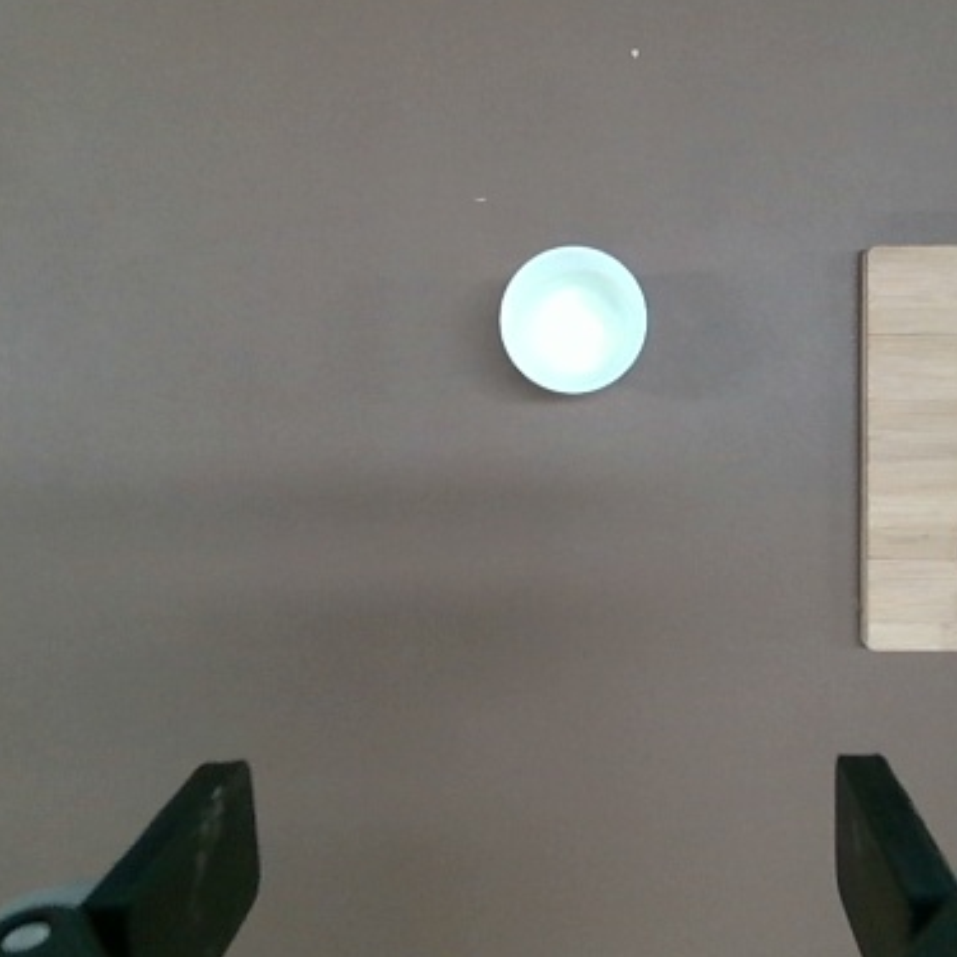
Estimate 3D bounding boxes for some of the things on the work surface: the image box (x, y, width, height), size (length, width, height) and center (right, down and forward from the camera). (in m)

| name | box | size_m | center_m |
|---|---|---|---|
| white bowl | [499, 247, 147, 148] | [0.075, 0.074, 0.066] | [0.056, -0.087, 0.551] |

